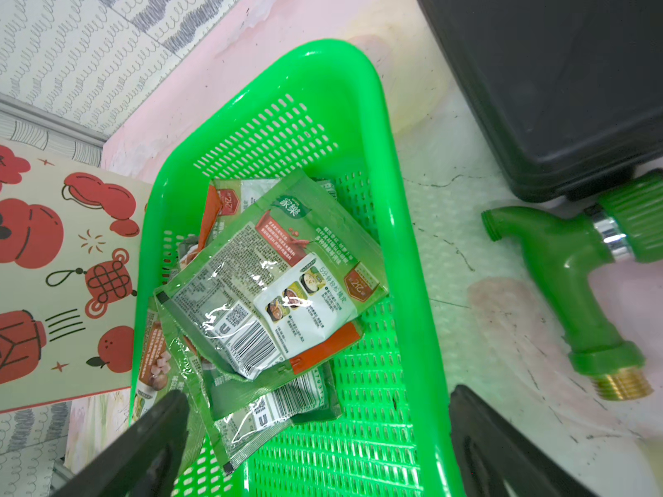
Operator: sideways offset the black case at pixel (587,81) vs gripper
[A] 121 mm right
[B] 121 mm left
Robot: [A]
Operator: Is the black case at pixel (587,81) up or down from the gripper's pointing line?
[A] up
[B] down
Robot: [A]
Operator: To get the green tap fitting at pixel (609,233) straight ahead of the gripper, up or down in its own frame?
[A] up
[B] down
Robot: [A]
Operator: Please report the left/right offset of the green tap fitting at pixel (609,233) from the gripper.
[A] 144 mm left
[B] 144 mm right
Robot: [B]
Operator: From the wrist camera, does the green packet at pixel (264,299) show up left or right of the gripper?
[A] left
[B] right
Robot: [A]
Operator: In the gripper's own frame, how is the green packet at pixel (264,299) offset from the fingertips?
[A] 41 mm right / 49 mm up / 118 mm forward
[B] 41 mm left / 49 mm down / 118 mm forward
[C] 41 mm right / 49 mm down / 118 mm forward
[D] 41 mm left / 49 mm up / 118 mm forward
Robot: [B]
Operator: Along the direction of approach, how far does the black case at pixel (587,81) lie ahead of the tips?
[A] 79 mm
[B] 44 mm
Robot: [A]
